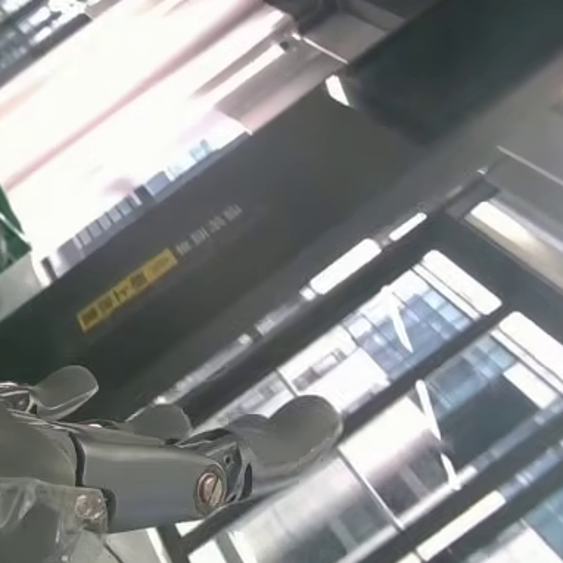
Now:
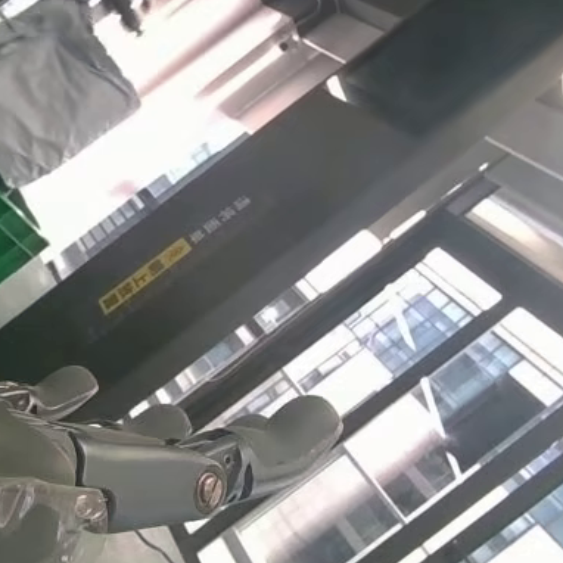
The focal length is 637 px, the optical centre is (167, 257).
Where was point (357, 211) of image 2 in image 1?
[362, 220]
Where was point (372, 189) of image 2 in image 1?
[374, 199]
